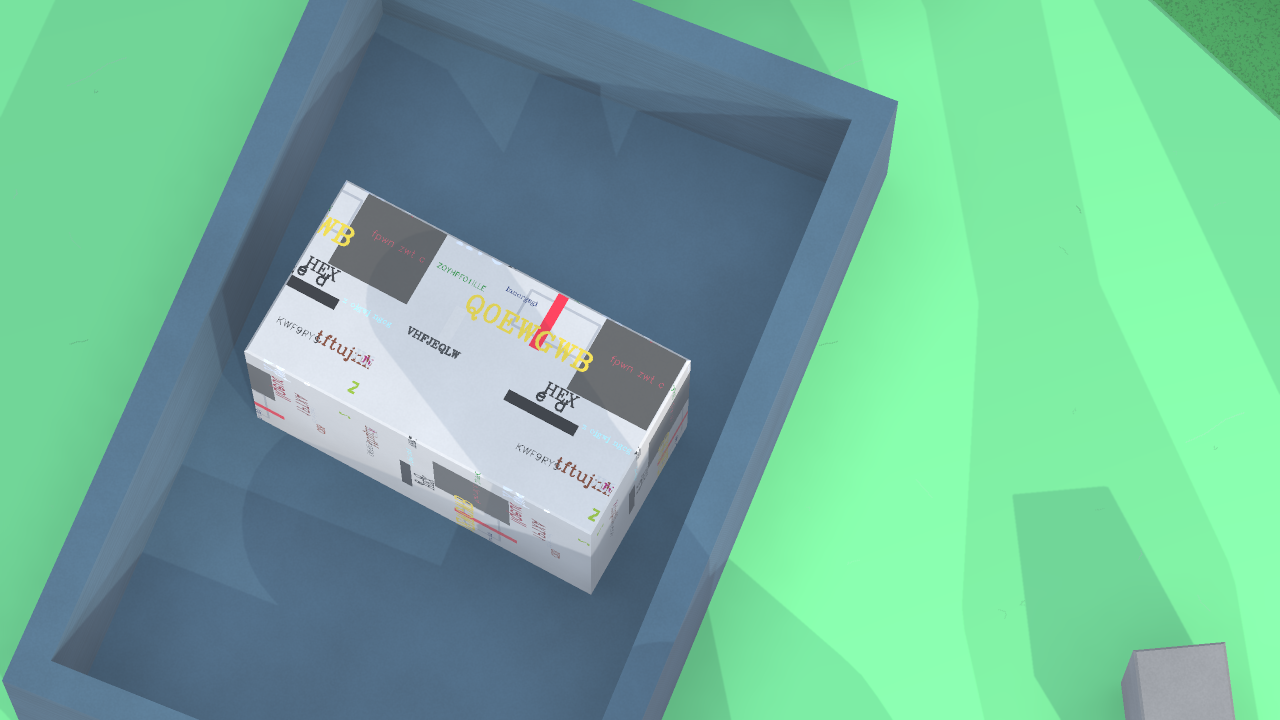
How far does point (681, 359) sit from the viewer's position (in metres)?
1.828

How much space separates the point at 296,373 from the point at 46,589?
0.110m

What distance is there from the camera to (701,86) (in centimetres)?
188.8

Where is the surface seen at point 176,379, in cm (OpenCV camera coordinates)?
(-15.5, 0.7, 183.1)

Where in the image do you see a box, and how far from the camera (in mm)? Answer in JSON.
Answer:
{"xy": [468, 386], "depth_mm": 1825}

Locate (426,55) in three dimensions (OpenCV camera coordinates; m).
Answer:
(-0.076, -0.108, 1.943)

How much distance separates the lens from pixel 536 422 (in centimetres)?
182.1

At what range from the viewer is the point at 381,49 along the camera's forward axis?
1.943m

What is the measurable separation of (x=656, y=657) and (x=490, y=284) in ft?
0.456

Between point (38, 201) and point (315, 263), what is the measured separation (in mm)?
140

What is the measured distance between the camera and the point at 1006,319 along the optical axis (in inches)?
75.53

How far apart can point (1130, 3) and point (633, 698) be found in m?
0.335

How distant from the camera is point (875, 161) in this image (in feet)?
6.117

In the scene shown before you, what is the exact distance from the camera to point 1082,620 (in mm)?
1886

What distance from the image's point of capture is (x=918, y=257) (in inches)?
75.79

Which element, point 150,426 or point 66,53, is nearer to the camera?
point 150,426
